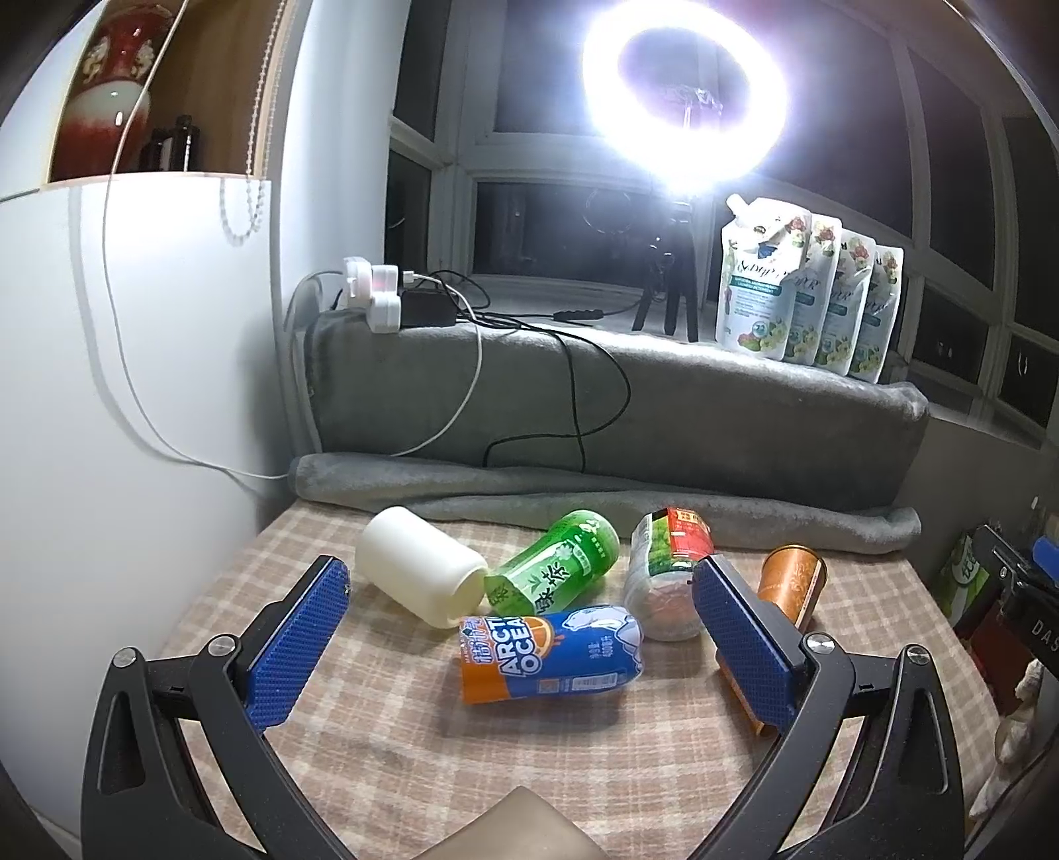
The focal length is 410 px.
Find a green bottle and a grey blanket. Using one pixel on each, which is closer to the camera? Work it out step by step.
Green bottle: pixel (575, 554), depth ≈ 32.0 cm
Grey blanket: pixel (365, 481), depth ≈ 42.2 cm
Compare the depths: 32.0 < 42.2
Closer: green bottle
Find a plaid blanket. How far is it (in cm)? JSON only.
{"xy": [380, 745], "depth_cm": 20.0}
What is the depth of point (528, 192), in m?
1.007
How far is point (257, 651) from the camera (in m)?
0.062
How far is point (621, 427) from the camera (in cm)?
42.0
